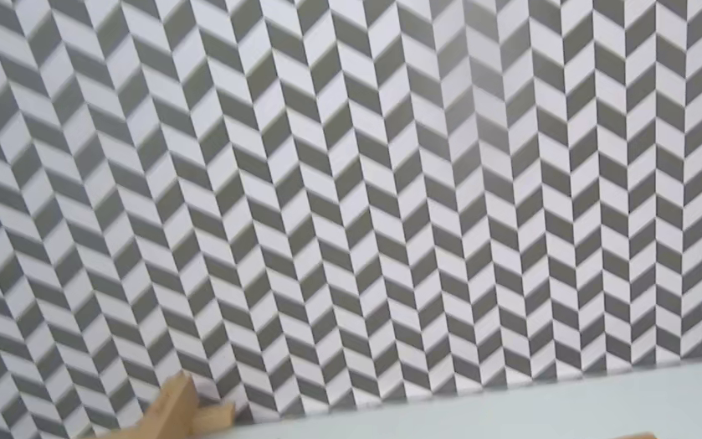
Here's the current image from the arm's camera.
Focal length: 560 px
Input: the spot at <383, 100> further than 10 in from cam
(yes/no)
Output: Yes.
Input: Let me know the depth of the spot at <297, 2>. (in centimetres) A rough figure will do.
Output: It's 44 cm away.
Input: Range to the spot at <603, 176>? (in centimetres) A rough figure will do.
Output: The spot at <603, 176> sits about 44 cm away.
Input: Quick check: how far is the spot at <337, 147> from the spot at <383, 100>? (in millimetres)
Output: Roughly 50 mm in a straight line.
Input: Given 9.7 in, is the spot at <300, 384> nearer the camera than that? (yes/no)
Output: No.
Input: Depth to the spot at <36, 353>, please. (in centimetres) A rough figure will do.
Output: Looks like 56 cm.
